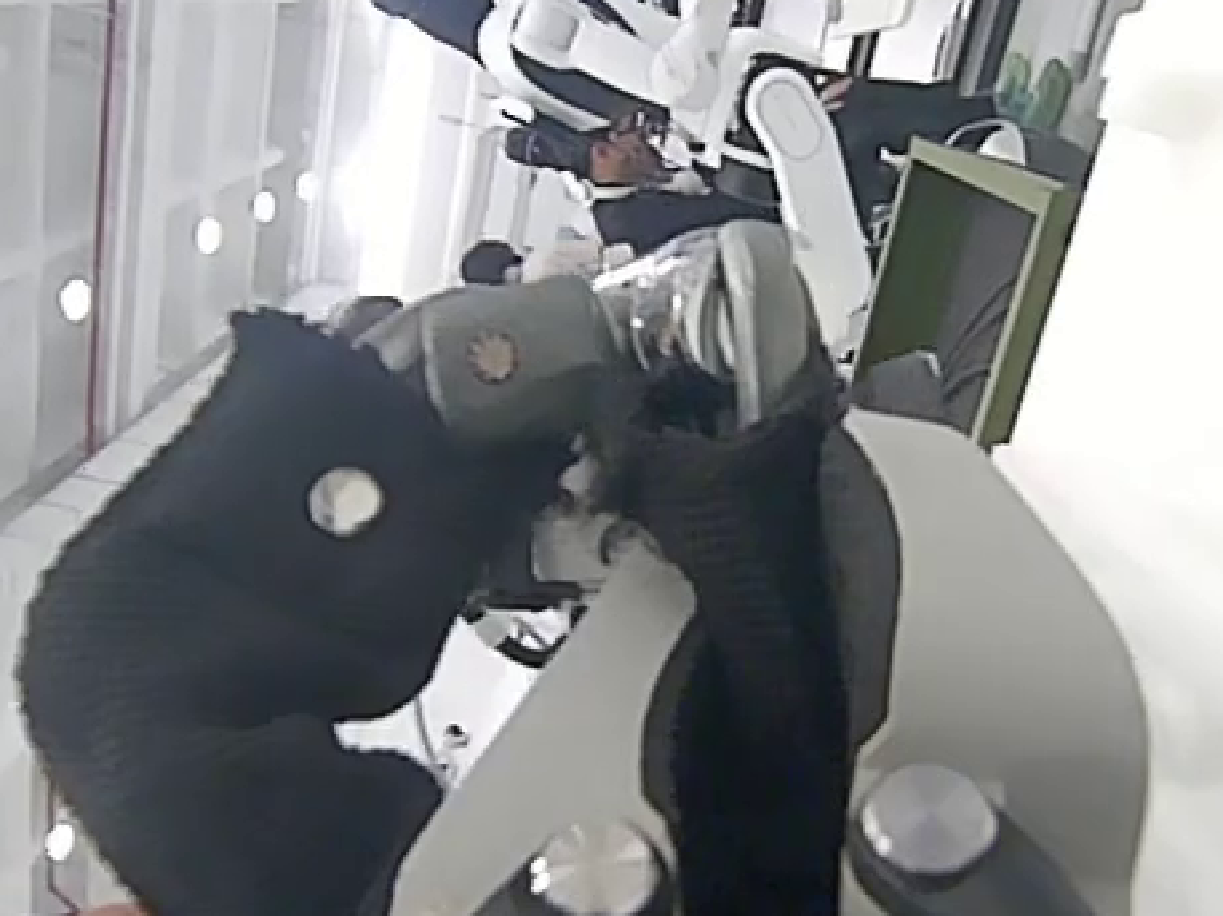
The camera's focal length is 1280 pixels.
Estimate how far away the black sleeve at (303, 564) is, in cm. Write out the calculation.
Real size: about 5.0 cm
Edge pixels: (138, 896), (396, 380)
Size in pixels = sqrt((396 - 138)^2 + (896 - 380)^2) = 577 px
Distance = focal length * real size / size in pixels = 1280 * 5.0 / 577 = 11.1 cm
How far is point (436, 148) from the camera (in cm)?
590.0
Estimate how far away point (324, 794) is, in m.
0.111
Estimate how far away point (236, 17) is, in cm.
588.4
